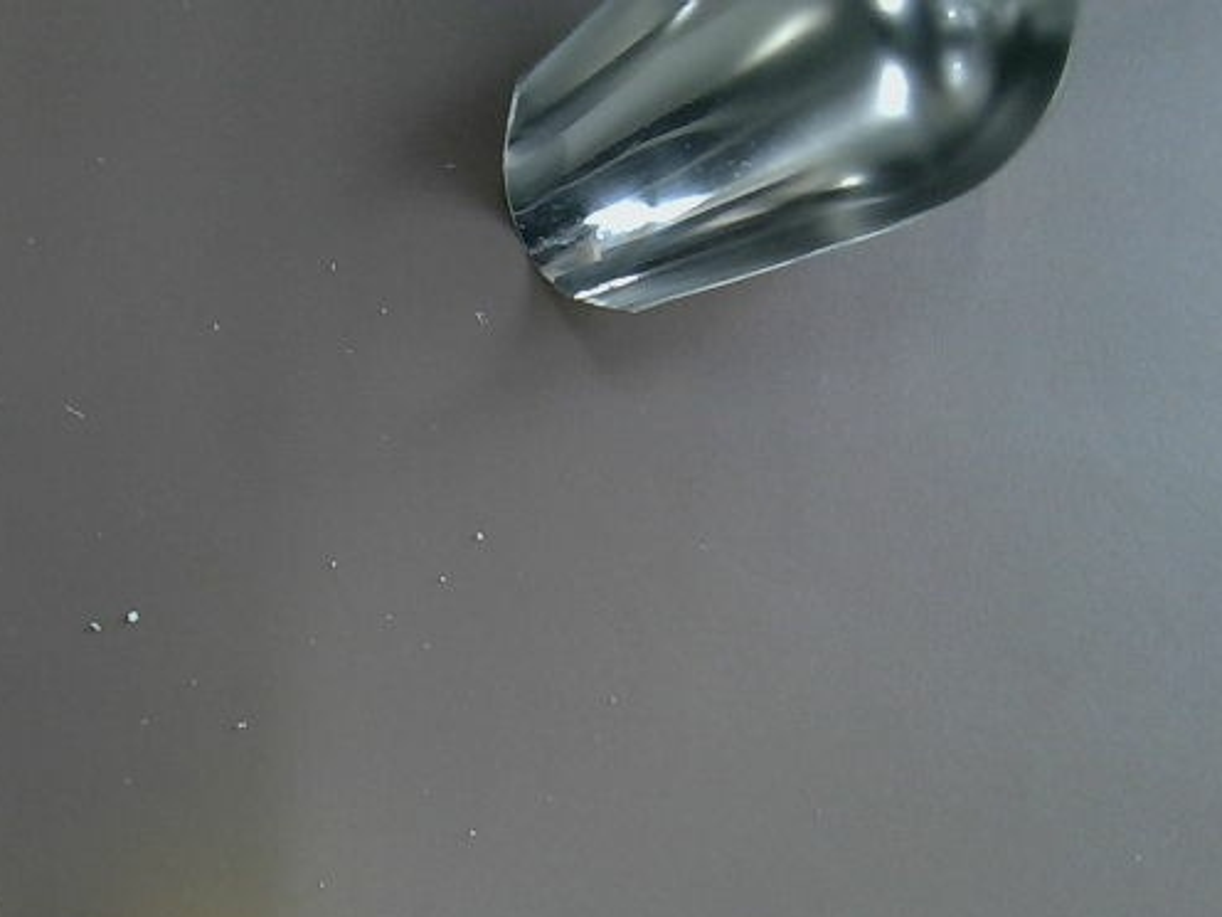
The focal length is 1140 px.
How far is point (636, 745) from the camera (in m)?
0.339
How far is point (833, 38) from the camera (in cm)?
30.3
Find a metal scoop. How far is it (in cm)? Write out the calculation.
Pixel: (777, 136)
Edges: (503, 156), (1011, 156)
Span in pixels = 1011 - 503 = 508 px
Real span: about 13.2 cm
Distance from the camera = focal length * real span / span in pixels = 1140 * 13.2 / 508 = 29.6 cm
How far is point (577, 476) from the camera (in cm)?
33.4
